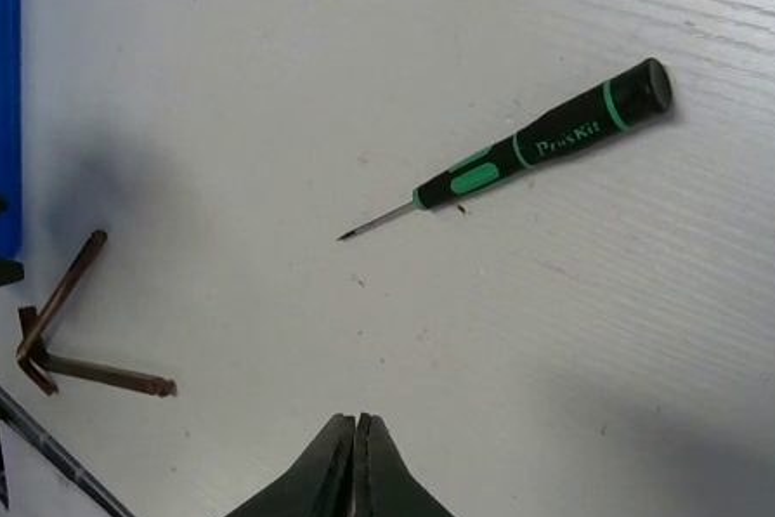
how far ahead along the gripper direction is the screwdriver
Measure in mm.
=> 103 millimetres.
if the hand moves 470 millimetres straight ahead, does it still fall short of the dark brown L-shaped hex key
Yes or no?
=> No.
What lateral correction lines the TCP up with the screwdriver in mm?
=> Right: 80 millimetres.
